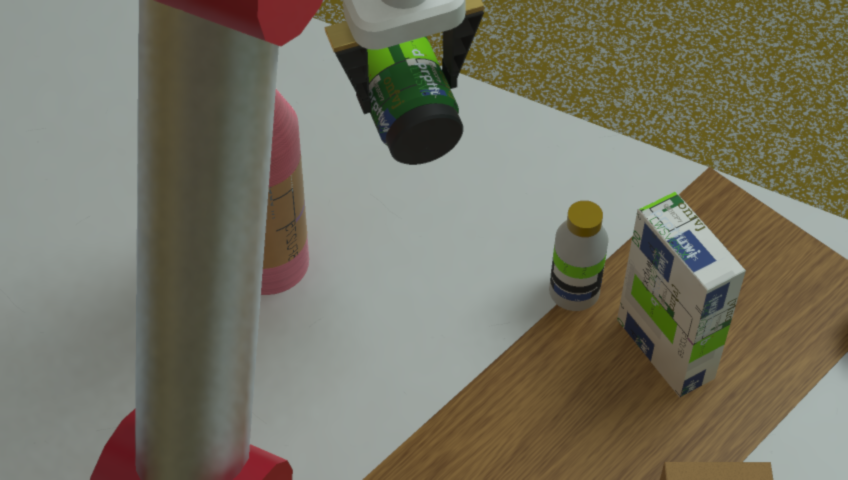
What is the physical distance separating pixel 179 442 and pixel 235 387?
56 millimetres

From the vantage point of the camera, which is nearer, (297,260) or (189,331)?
(189,331)

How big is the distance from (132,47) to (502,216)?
16.73 inches

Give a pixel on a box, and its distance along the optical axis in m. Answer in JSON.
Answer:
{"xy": [679, 293], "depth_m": 1.300}

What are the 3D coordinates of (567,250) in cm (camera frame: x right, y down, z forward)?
(12.2, 0.9, 137.6)

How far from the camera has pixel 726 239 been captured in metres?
1.486

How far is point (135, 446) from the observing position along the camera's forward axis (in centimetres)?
112.1

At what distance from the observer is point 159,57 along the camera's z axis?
2.909 feet

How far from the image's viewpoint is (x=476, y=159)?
154.3 centimetres

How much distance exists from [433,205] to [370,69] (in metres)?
0.253

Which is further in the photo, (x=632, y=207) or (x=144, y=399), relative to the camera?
(x=632, y=207)

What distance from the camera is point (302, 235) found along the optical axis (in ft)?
4.641

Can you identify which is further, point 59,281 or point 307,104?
point 307,104

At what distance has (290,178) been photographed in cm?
133.7

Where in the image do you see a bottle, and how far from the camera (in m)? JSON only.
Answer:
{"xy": [579, 257], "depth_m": 1.374}

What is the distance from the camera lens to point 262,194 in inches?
38.22

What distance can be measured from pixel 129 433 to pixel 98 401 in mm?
250

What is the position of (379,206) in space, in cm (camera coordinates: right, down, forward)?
(-4.2, -3.1, 150.7)

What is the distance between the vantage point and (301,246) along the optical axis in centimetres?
142.2
